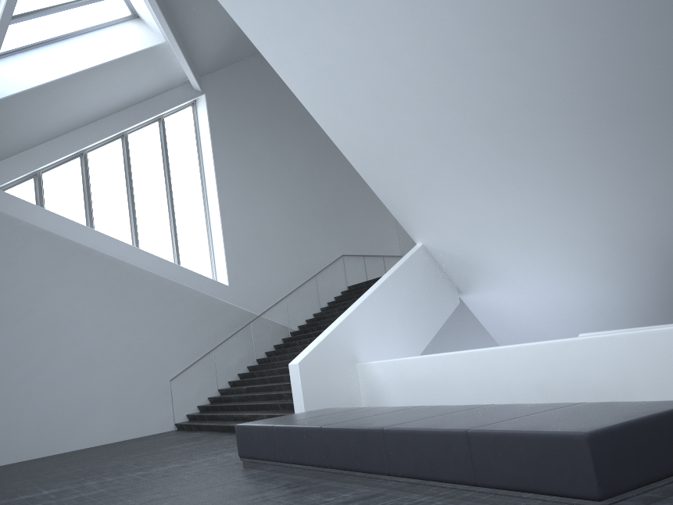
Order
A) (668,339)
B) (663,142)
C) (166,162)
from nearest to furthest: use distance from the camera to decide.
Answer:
(668,339) → (663,142) → (166,162)

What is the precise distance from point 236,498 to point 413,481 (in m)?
2.01

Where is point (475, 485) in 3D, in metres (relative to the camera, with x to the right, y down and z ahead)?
(1.09, 1.83, 5.48)

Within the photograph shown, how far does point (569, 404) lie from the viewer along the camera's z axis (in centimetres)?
631

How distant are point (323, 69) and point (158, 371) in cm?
916

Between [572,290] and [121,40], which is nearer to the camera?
[572,290]

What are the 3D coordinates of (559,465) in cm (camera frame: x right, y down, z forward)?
(152, 145, 478)

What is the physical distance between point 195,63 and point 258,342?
8.30 m

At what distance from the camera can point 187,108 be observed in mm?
20949

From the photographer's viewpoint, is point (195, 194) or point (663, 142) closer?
point (663, 142)

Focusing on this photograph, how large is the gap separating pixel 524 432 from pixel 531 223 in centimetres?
888

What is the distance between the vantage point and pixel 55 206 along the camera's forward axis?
17.1m

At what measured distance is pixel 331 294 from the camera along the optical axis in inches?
908

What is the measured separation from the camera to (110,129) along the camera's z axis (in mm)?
18054

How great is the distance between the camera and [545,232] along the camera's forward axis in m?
13.4

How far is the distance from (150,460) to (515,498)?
791 centimetres

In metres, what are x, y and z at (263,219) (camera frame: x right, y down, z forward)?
(-2.29, -1.03, 21.48)

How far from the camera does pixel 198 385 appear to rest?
1846 cm

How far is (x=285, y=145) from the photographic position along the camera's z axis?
22934 mm

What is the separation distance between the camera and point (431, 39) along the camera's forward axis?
10.4 meters

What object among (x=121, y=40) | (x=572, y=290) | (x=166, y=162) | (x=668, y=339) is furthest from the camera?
(x=166, y=162)

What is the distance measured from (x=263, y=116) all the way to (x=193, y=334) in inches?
306

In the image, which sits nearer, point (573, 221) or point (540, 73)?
point (540, 73)
